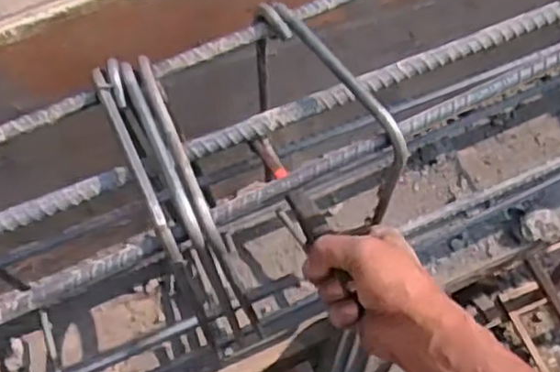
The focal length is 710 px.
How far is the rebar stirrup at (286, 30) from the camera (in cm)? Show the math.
Opposite edges: (282, 3), (356, 231)
Real size ≈ 17.7 cm
Size in pixels = sqrt((356 - 282)^2 + (231 - 3)^2) = 240 px
Distance from the camera = focal length * real size / size in pixels = 710 * 17.7 / 240 = 52.4 cm
